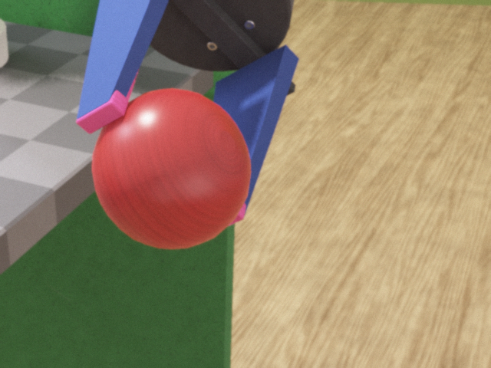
Operator: what's the real distance the spot at (198, 7) to the spot at (152, 243)
Use inches. Round it. Answer in JSON.
Robot: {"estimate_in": 5}
Operator: what is distance of the spot at (308, 267) to the camera
Use inches. Round it. Answer in JSON.
Robot: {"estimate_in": 78}
Operator: the spot at (96, 172) vs the spot at (207, 10), which is further away
Answer in JSON.
Robot: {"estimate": "spot at (207, 10)"}
Operator: Quick one: depth of the spot at (198, 7), in inches? Round it. Answer in JSON.
Robot: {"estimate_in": 17}
Operator: At what distance from the camera does the spot at (152, 243) appear, in inches? Round it. Answer in JSON.
Robot: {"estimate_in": 14}
Operator: the depth at the spot at (151, 11), in inches? Round it. Answer in JSON.
Robot: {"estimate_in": 15}
Operator: Could you estimate how far the spot at (297, 84) is from the camera, in inches? Round it. Answer in JSON.
Robot: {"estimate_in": 112}
